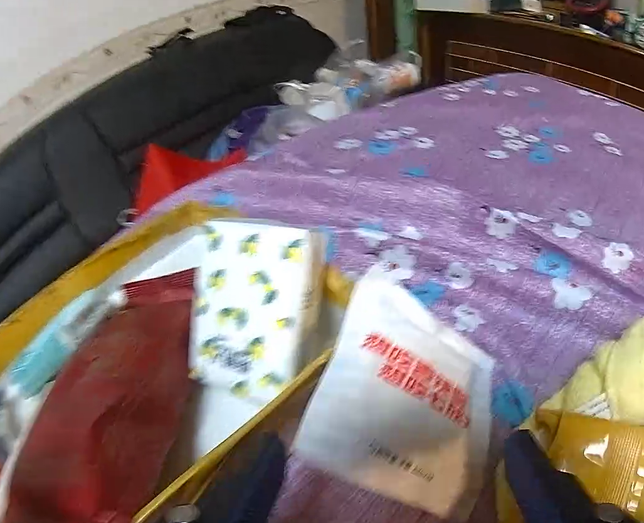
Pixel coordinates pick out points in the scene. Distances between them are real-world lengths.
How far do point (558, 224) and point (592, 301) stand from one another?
0.094 metres

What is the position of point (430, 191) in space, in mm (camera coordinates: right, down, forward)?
(97, -66, 345)

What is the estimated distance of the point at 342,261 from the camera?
274mm

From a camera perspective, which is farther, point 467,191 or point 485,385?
point 467,191

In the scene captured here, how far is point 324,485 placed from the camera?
0.162 meters

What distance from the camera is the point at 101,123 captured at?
91.1cm

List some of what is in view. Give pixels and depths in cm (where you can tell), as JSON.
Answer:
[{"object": "box", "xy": [239, 440]}, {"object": "white packet", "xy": [395, 390]}, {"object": "yellow pouch", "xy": [590, 484]}, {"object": "purple flowered cloth", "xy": [515, 189], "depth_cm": 33.7}]

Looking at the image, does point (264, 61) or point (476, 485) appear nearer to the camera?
point (476, 485)

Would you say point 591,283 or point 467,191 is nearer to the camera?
point 591,283

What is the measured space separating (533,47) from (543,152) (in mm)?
718

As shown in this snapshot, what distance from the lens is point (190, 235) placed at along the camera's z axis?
34.4cm

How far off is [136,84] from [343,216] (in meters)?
0.978

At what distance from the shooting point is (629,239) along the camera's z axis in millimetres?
264

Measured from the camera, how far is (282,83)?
117.4 cm

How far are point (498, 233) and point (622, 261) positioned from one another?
0.358 ft

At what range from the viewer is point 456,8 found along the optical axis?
971 millimetres

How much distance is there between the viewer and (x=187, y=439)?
0.619 feet

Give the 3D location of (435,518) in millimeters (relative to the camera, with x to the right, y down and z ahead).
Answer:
(48, 114, 140)
